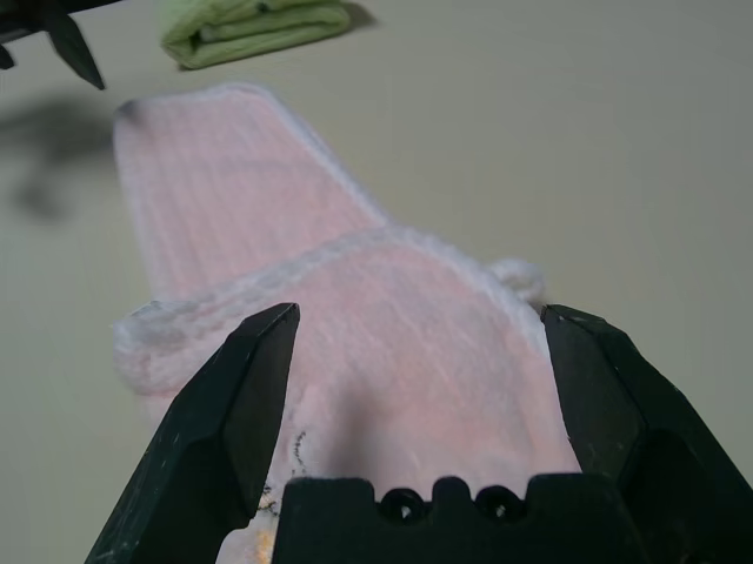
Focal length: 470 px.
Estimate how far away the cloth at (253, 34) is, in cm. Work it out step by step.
Physical size: about 15.6 cm
Edges: (161, 34), (339, 34)
Apparent size = 339 - 161 = 178 px
Depth = focal length * physical size / apparent size = 470 * 15.6 / 178 = 41.2 cm
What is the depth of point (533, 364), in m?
0.165
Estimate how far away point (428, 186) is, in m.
0.264
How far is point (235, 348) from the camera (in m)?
0.095
